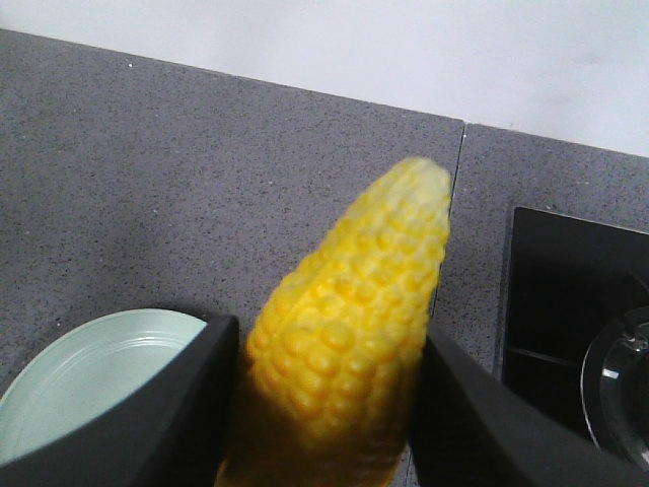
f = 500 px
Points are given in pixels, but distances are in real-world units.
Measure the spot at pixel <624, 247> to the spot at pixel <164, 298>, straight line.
42.3 centimeters
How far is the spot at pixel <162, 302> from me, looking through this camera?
44.0 centimeters
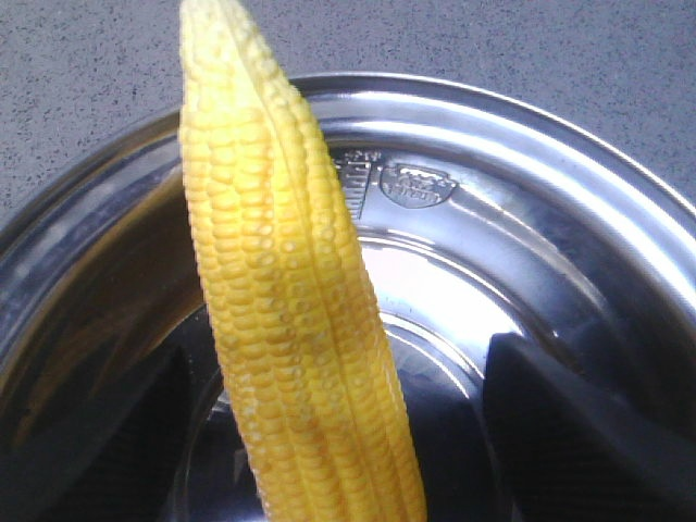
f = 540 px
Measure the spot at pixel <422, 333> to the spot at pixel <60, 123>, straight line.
23.4 centimeters
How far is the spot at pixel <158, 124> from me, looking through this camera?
16.1 centimeters
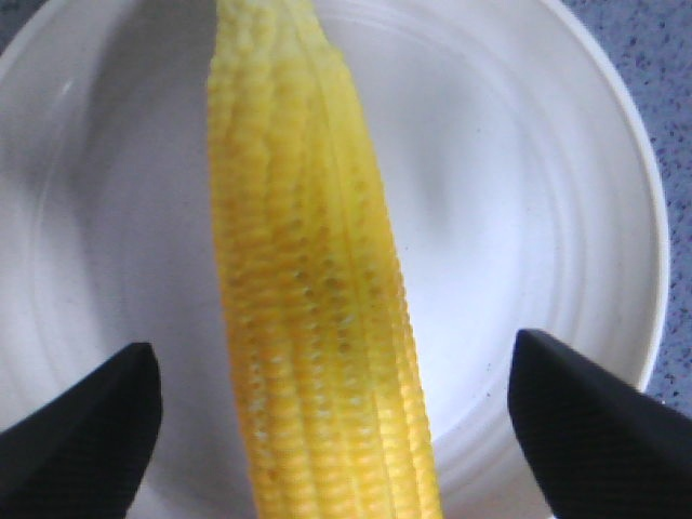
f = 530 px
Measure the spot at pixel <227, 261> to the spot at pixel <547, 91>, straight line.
10.9 centimeters
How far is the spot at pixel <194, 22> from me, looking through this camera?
15.4 centimeters
